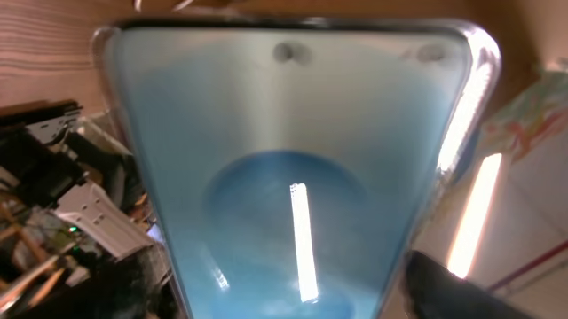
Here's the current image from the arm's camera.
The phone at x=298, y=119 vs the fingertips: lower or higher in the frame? Higher.
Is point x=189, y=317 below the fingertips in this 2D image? Yes.
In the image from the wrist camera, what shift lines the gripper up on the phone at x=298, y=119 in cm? Right by 0.4 cm, then up by 5.0 cm.
